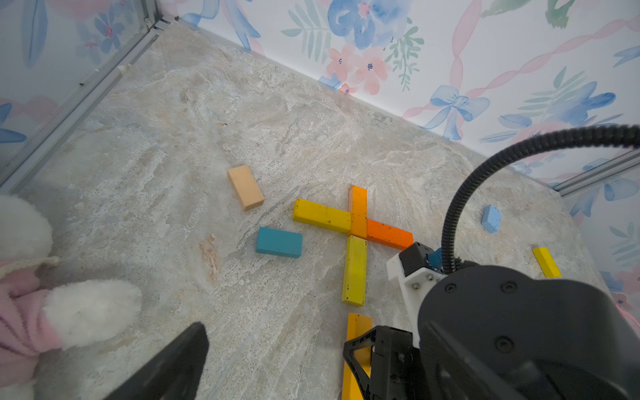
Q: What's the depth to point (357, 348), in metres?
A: 0.246 metres
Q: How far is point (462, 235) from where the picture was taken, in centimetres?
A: 44.5 centimetres
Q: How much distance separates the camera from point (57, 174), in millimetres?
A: 253 millimetres
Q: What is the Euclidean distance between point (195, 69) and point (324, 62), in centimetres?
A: 26.1 centimetres
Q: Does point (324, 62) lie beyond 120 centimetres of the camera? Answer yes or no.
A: No
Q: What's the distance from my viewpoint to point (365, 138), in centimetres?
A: 46.7 centimetres
